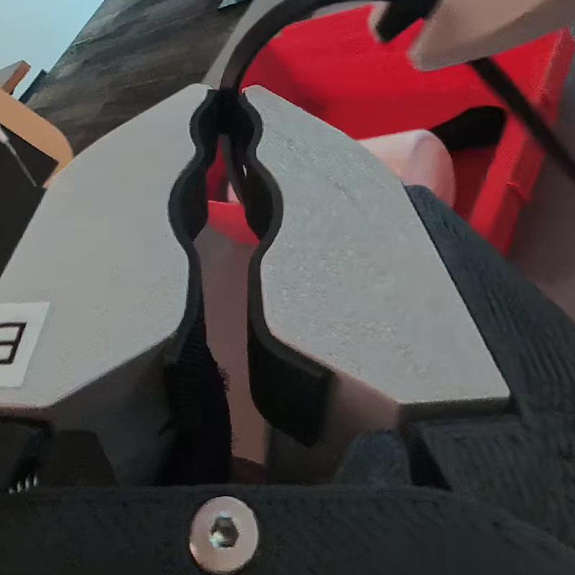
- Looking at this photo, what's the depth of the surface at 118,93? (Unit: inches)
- 124.9 inches
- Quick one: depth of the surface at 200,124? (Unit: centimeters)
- 10.7 centimeters
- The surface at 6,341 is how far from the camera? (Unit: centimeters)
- 7.1 centimeters
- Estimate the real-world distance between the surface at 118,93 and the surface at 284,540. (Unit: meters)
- 3.481 meters
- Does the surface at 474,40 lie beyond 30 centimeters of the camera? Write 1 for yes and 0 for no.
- 0
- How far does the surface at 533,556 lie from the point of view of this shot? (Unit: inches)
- 2.3 inches
